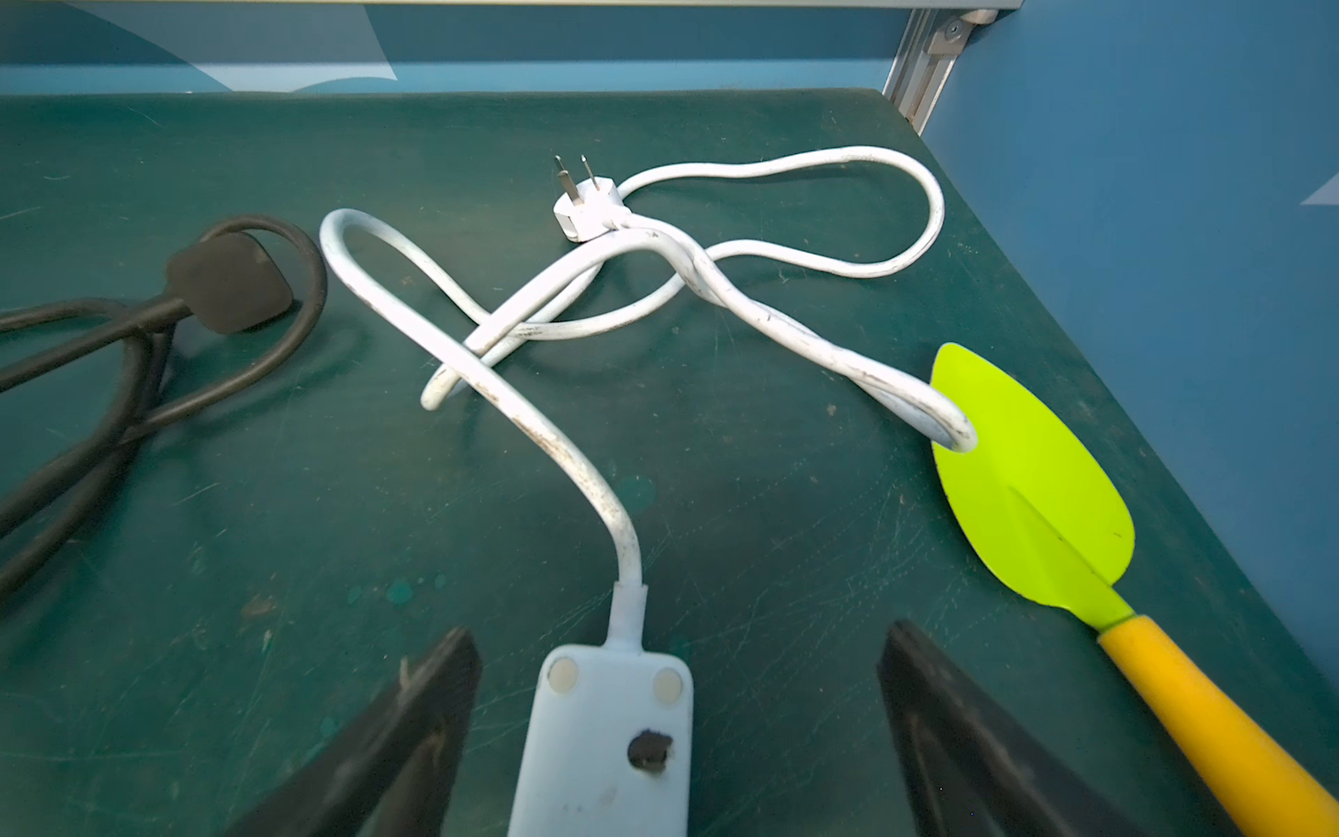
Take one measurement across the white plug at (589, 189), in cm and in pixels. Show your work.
True size ≈ 3.6 cm
Edges: (554, 209), (610, 178)
Size in pixels = √((610 − 554)² + (209 − 178)²) = 64 px
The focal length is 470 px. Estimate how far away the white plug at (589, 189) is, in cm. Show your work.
Distance from the camera = focal length × true size ÷ size in pixels = 470 × 3.6 ÷ 64 = 26.4 cm
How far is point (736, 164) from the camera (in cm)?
31.0
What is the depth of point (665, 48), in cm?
34.7
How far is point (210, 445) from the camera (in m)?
0.190
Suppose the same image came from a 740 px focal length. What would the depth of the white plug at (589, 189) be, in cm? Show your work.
Distance from the camera = focal length × true size ÷ size in pixels = 740 × 3.6 ÷ 64 = 41.6 cm
